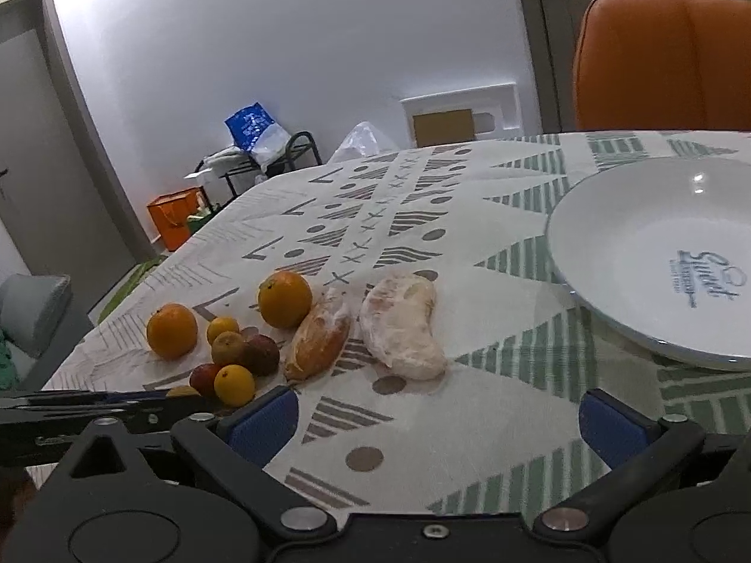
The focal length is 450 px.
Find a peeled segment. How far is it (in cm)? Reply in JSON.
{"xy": [398, 306], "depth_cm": 26.9}
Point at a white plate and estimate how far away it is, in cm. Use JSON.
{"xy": [719, 263], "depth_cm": 24.1}
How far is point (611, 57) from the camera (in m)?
0.577
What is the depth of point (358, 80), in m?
1.688
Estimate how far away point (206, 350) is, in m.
0.298
